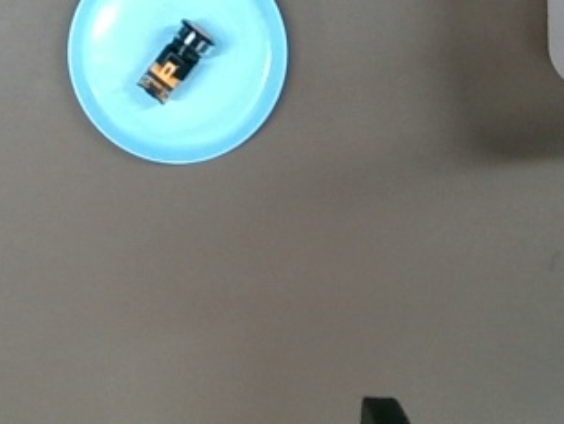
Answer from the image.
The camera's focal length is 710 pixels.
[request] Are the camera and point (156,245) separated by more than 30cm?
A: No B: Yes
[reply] B
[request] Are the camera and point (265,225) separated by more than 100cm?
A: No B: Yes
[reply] A
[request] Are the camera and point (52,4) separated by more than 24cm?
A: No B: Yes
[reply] B
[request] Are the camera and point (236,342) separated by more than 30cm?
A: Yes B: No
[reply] A
